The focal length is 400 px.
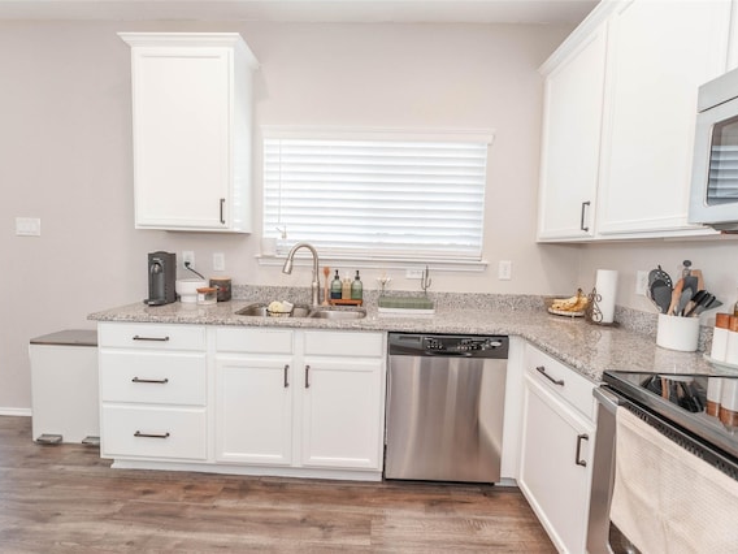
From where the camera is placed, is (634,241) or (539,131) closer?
(634,241)

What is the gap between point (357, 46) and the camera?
2606mm

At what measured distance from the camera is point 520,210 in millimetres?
2679

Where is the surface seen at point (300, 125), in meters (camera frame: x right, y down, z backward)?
(-0.45, -1.00, -2.64)

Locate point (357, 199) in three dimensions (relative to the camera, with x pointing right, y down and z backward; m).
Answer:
(-0.08, -0.52, -2.70)

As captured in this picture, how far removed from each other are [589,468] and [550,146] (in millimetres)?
1830

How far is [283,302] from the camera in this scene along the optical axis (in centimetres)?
261

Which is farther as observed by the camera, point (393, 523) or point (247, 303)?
point (247, 303)

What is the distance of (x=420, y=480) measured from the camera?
218 centimetres

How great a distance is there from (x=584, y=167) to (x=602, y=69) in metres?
0.44

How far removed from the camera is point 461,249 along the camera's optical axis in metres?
2.70

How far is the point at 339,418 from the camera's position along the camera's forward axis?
2133 millimetres

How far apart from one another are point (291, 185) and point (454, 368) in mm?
1578

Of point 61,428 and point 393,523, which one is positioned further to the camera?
point 61,428

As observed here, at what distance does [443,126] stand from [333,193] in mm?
841

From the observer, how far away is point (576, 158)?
2143mm

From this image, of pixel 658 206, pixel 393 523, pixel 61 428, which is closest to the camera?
pixel 658 206

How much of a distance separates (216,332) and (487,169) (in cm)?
196

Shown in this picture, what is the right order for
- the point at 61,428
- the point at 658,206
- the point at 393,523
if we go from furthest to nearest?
1. the point at 61,428
2. the point at 393,523
3. the point at 658,206

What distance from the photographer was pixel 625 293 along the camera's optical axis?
2211 millimetres

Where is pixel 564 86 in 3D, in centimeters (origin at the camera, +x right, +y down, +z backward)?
(111, -108, -229)

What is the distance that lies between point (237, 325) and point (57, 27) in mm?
2437

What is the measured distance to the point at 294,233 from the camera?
2726 mm
